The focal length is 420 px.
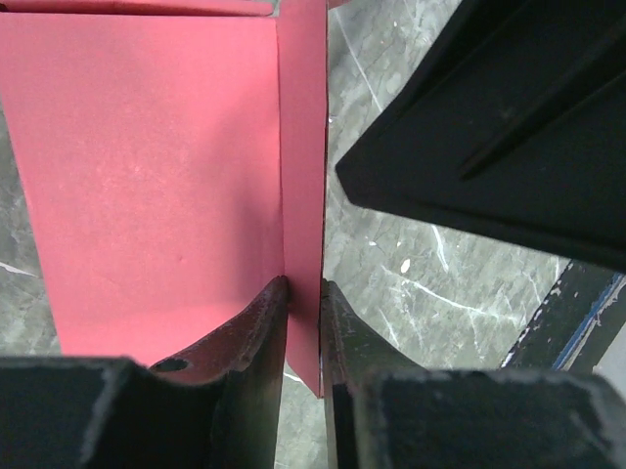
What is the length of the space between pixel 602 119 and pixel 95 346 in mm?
182

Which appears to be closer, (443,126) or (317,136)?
(443,126)

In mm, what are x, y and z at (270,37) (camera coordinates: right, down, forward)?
(-14, -66, 143)

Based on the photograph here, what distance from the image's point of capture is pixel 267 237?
163mm

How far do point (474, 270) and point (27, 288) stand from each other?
23.5 cm

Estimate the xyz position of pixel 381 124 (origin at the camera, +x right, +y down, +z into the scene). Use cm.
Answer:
(1.6, -2.6, 9.9)

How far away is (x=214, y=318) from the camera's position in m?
0.172

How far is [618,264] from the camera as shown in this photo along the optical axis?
2.43 inches

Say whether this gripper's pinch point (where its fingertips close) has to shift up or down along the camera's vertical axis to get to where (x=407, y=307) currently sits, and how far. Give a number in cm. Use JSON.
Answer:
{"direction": "down", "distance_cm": 2.5}

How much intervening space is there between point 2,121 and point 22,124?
1.0 cm

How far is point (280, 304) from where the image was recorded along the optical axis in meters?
0.122

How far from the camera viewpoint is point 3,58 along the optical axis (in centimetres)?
13.1

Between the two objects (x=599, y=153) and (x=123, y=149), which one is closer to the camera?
(x=599, y=153)

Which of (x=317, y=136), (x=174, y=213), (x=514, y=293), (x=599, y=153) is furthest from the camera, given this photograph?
(x=514, y=293)

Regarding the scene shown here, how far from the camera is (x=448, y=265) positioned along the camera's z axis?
25.3cm

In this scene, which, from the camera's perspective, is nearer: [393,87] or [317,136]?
[317,136]

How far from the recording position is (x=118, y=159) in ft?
0.486

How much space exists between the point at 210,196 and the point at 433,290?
6.07 inches

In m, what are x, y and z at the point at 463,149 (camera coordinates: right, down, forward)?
(0.030, -0.017, 0.084)

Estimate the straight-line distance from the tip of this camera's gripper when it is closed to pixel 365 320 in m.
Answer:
0.100

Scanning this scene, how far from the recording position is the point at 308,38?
12.4 cm

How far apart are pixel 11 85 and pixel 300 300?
11.4 cm

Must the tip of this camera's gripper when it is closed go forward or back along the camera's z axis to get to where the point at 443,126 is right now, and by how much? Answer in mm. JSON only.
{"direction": "back", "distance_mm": 62}

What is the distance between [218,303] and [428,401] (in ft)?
0.481

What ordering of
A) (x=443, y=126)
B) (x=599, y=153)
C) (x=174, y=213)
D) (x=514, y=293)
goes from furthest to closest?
(x=514, y=293), (x=174, y=213), (x=443, y=126), (x=599, y=153)

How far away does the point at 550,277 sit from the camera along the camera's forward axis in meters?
0.301

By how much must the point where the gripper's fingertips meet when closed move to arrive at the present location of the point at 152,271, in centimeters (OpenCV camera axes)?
(-5.9, -0.4, 1.4)
